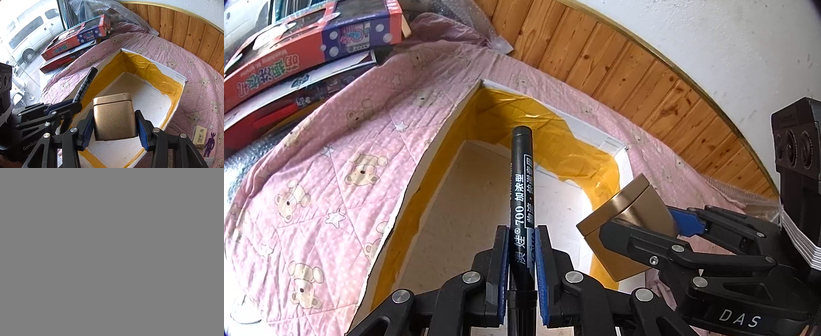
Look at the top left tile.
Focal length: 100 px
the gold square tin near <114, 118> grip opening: 44 millimeters
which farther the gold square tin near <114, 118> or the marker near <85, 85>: the marker
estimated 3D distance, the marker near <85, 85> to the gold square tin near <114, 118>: 85 millimeters
